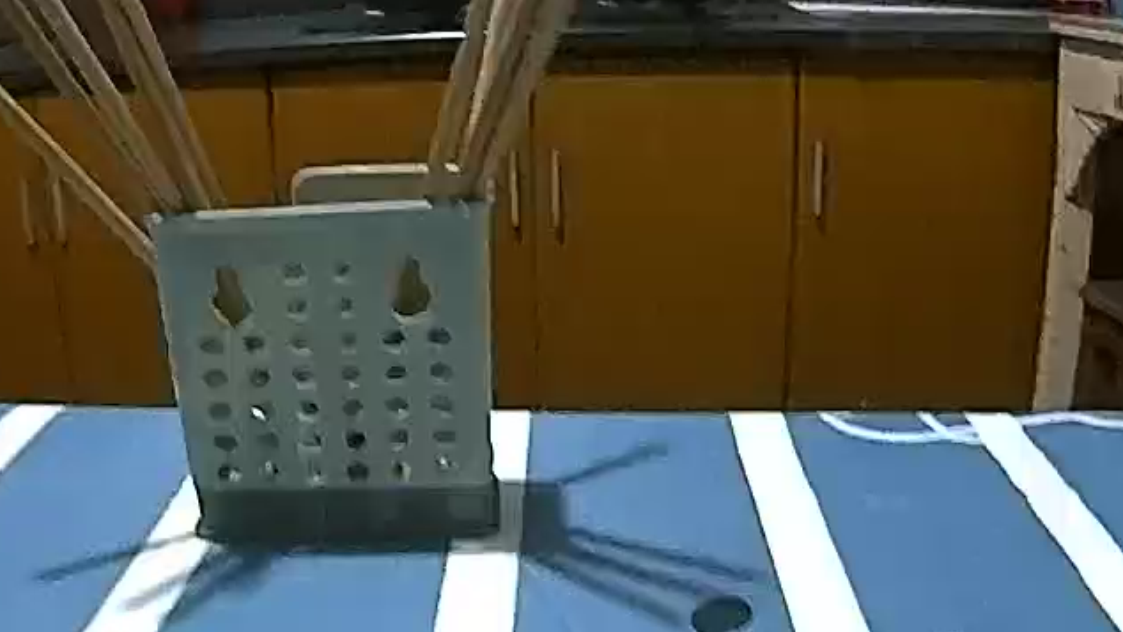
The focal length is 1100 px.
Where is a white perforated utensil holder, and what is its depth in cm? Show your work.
Location: (328, 331)
Edge pixels: (174, 377), (491, 368)
Size in the image = sqrt((491 - 174)^2 + (377 - 368)^2) = 317 px
Actual size ≈ 12.9 cm
Depth = focal length * actual size / size in the image = 1100 * 12.9 / 317 = 44.8 cm
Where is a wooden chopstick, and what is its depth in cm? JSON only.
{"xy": [121, 131], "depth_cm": 38.8}
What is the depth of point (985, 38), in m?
1.413
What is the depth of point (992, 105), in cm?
144.0
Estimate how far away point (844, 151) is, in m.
1.496
